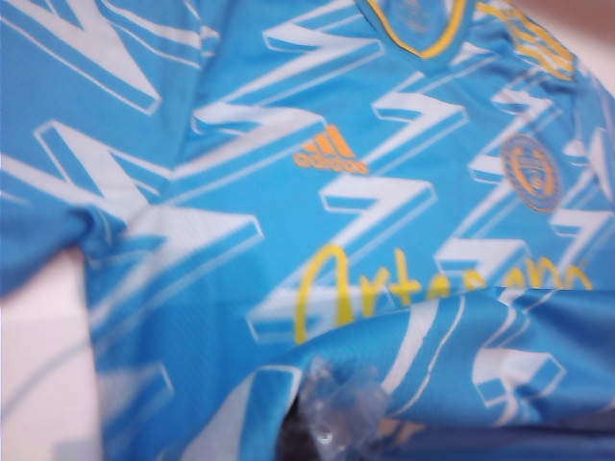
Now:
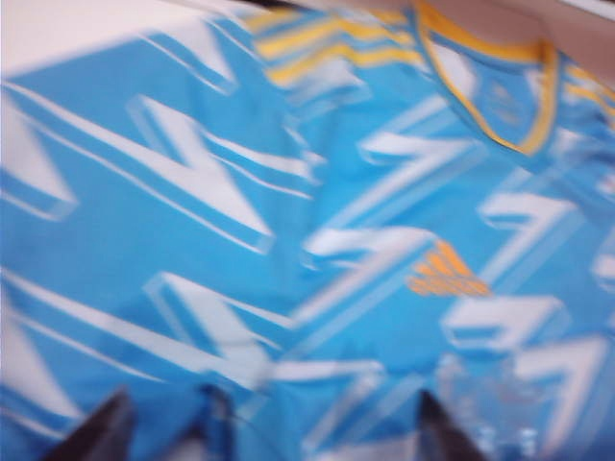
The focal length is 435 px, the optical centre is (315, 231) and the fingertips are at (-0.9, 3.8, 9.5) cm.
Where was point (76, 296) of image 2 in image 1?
out of view
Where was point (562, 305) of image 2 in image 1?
[433, 190]
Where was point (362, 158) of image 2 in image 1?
[263, 43]
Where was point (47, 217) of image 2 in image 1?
out of view
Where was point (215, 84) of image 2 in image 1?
out of view
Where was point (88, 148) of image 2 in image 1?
out of view
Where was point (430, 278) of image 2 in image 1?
[314, 154]
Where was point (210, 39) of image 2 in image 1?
out of view
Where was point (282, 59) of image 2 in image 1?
out of view
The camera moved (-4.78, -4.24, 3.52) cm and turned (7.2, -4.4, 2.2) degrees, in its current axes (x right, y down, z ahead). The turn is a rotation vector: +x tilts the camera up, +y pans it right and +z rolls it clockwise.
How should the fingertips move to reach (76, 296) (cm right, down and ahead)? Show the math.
In image 1: out of view, so can't triangulate
Depth by eye ≈ 18.2 cm
Right of the camera = (x - centre x) · depth / focal length = (76 - 315) · 18.2 / 435 = -10.0 cm
Down from the camera = (y - centre y) · depth / focal length = (296 - 231) · 18.2 / 435 = 2.7 cm
Offset = (right, down, depth) - fingertips = (-10.0, 2.7, 18.2) - (-0.9, 3.8, 9.5) = (-9.1, -1.1, 8.7) cm
Between the fingers? no
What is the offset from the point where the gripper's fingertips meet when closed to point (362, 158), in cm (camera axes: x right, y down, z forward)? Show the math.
In image 1: (263, 43)
Lens distortion: small
Corrected for the turn = (263, 43) rotated by (-7.2, 4.4, -2.2) degrees = (292, 107)
Parallax in x = 292 - 362 = -70 px
Pixels from centre = 292 - 315 = -23 px
Depth = (focal length · move right - pixels from centre · move ahead) / parallax = (435 · (-4.78) - (-23) · 3.52) / (-70) = (-2079.3 - (-80.96)) / (-70) = -1998.34 / (-70) = 28.5 cm
Right of the camera = (x - centre x) · depth / focal length = (362 - 315) · 28.5 / 435 = 3.1 cm
Down from the camera = (y - centre y) · depth / focal length = (158 - 231) · 28.5 / 435 = -4.8 cm
Offset = (right, down, depth) - fingertips = (3.1, -4.8, 28.5) - (-0.9, 3.8, 9.5) = (4.0, -8.6, 19.0) cm
Between the fingers? no
